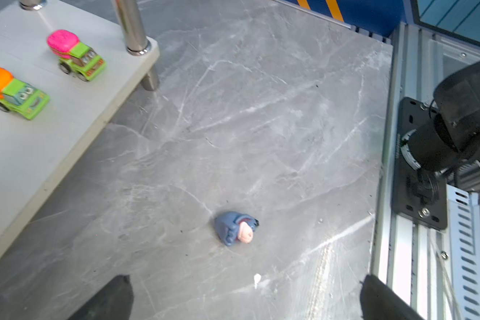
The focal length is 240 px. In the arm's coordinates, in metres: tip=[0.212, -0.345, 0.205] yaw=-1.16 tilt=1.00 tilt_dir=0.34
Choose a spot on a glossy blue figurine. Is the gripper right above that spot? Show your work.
Glossy blue figurine: pixel (234, 225)
Where the gripper would land: (227, 297)
Gap right in the picture ≈ 0.004 m
Gap up in the picture ≈ 0.064 m
Picture right, in the arm's axes = (cos(yaw), sin(yaw)) = (cos(-1.16), sin(-1.16)) = (0.399, -0.917)
Picture up, in the arm's axes = (-sin(yaw), cos(yaw)) = (0.917, 0.399)
Move = gap right * picture right + gap up * picture up = 0.004 * (0.399, -0.917) + 0.064 * (0.917, 0.399) = (0.060, 0.022) m
Target = tip + move = (0.212, -0.345) + (0.060, 0.022) = (0.272, -0.323) m
Length of the move = sqrt(0.060^2 + 0.022^2) = 0.064 m
Lined up (within 0.02 m)? 0.064 >= 0.02, so no
